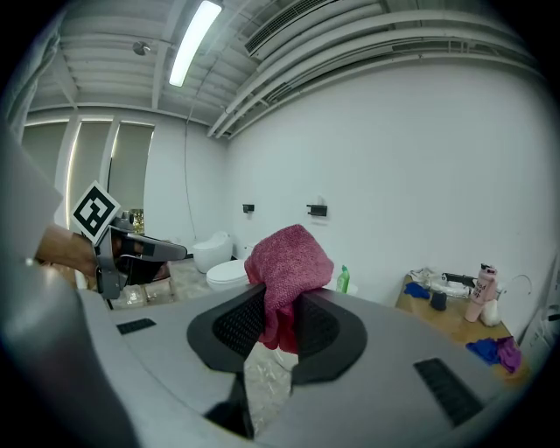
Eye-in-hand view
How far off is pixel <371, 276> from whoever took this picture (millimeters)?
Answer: ~886 mm
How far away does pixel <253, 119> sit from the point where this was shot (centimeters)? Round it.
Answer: ~179 cm
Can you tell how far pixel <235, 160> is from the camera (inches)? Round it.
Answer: ~92 in
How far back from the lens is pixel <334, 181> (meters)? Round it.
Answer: ~1.09 m
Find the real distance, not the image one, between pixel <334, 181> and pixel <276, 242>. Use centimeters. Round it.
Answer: ~115 cm
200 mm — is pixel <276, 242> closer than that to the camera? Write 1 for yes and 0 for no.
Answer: 1
